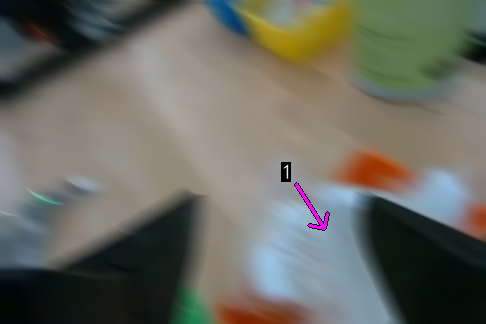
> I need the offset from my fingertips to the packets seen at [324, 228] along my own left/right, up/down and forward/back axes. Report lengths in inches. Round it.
right: 1 inch, then down: 2 inches, then forward: 2 inches
